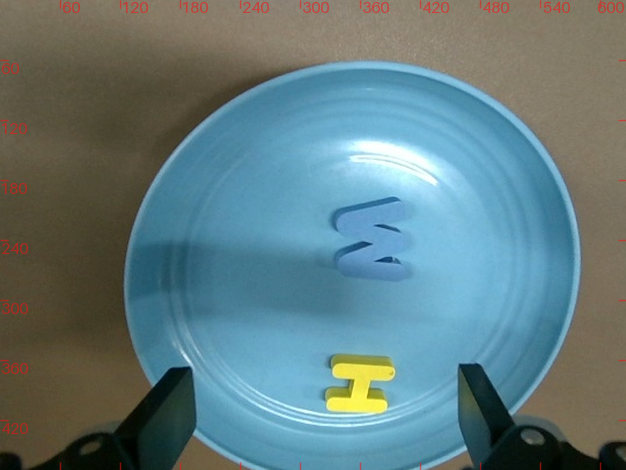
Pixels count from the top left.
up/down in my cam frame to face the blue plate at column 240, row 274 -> Up.
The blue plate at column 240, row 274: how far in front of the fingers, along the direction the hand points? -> 4.3 cm.
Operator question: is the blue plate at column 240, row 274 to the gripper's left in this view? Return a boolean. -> True
